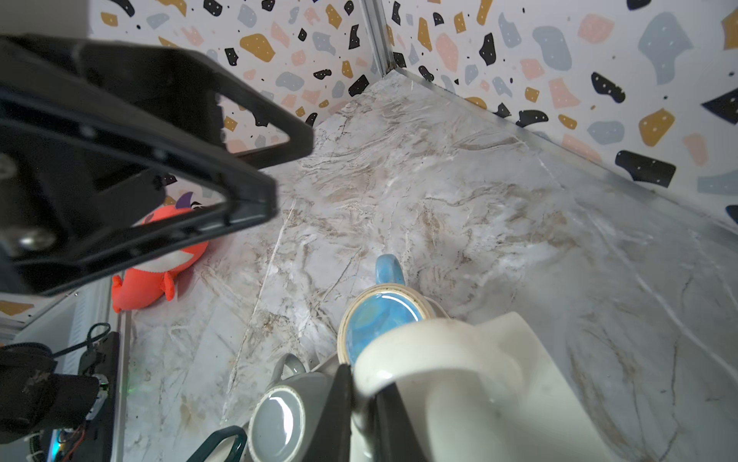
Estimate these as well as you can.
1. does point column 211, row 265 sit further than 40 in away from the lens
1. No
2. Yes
1. No
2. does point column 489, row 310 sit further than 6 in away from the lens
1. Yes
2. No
1. Yes
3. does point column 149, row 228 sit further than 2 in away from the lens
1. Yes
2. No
1. Yes
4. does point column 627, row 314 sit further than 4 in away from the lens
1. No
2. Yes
2. Yes
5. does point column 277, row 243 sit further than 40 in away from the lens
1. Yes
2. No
2. No
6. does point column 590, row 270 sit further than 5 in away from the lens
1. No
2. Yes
2. Yes
